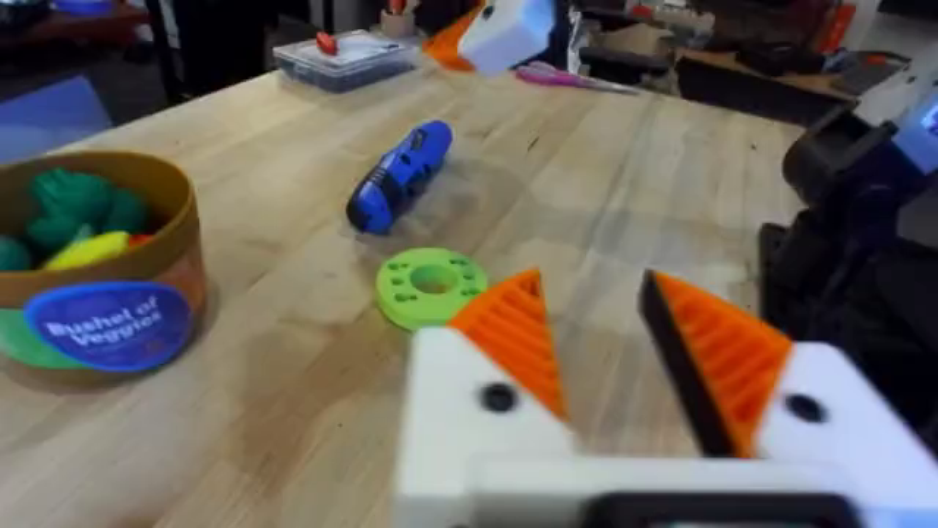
Query: What depth would a depth sensor at the camera report for the bucket? Measure in cm. No need to be exact. Answer in JSON.
Result: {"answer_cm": 28}
Query: gripper aperture needed for the screwdriver? Measure in cm. No need to be exact. Answer in JSON.
Result: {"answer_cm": 5}
Query: Which of the screwdriver and the green disc is the camera farther from? Answer in JSON.
Result: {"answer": "screwdriver"}
